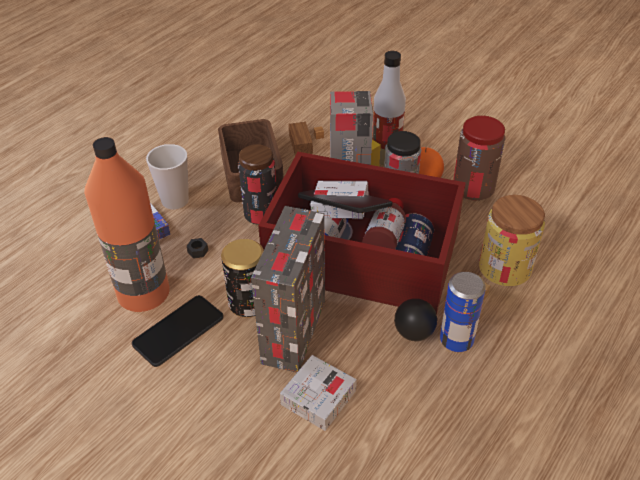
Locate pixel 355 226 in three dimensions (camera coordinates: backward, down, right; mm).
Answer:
(-1357, -25, 65)

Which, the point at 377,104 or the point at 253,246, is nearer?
the point at 253,246

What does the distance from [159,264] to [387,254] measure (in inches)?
14.27

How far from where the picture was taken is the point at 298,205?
1.369m

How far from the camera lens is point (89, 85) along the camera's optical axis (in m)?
1.702

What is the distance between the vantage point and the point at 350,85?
5.547 ft

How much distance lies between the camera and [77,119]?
1608 millimetres

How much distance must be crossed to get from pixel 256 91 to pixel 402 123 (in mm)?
405

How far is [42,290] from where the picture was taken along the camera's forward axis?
1259 mm

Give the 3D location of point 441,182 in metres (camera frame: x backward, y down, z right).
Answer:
(-1.265, -0.098, 0.206)

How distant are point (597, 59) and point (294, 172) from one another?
0.892 meters

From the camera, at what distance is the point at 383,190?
131.6cm

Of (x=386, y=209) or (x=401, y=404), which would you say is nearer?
(x=401, y=404)

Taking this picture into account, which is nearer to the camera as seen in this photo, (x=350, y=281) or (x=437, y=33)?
(x=350, y=281)

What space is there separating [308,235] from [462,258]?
359 millimetres

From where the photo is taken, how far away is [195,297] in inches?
48.55

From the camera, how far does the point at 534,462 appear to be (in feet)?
3.361
